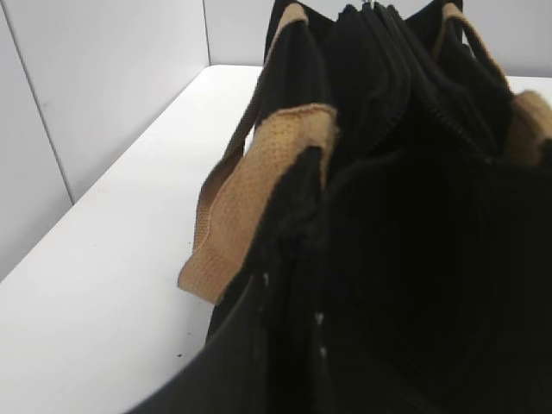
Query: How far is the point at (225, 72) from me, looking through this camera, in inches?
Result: 28.6 inches
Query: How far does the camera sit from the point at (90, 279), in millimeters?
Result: 327 millimeters
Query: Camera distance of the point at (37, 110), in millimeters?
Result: 366 millimeters
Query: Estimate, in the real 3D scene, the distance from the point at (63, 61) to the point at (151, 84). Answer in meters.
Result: 0.167 meters
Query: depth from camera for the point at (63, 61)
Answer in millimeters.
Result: 391 millimeters
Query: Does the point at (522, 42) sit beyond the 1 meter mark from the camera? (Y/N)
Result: N
